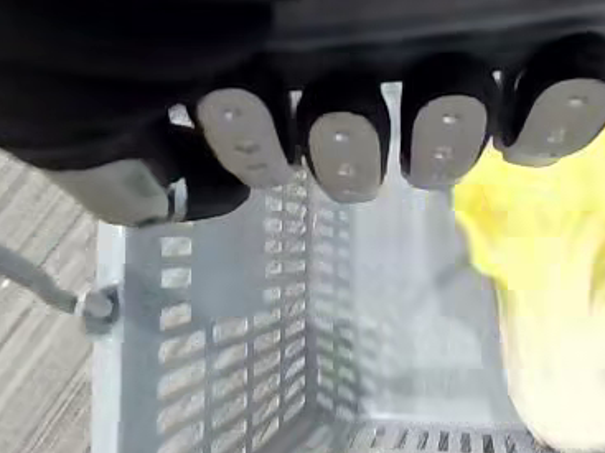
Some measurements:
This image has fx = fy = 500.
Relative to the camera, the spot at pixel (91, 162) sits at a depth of 8.0 centimetres.
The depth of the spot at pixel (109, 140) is 7.6 centimetres.
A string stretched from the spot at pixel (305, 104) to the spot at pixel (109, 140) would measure 3.1 centimetres.
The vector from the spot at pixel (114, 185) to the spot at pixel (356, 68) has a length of 4.6 centimetres.
